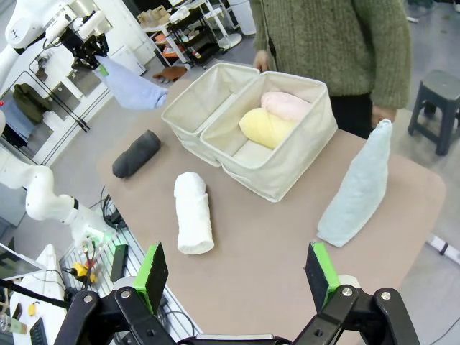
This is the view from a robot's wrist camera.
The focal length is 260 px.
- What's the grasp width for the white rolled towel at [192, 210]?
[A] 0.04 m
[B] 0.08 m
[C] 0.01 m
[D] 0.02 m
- [B]
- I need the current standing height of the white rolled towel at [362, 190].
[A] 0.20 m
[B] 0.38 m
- [A]
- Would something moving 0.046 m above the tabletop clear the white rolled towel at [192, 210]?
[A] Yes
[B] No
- [B]
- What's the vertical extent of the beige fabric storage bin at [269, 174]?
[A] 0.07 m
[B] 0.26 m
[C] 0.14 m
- [C]
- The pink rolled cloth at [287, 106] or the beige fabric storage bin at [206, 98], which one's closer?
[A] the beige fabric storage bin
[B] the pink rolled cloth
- [B]
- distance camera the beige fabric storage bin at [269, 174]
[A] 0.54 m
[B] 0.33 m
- [A]
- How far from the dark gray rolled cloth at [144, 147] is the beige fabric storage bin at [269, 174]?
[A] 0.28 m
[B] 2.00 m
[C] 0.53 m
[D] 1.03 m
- [C]
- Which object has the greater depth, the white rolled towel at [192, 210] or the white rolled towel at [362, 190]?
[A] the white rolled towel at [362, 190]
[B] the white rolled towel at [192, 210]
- [B]
